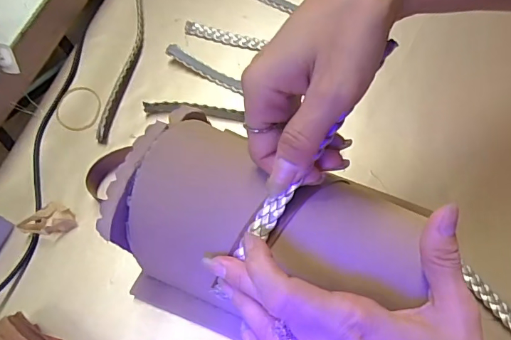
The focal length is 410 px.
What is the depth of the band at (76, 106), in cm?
39.6
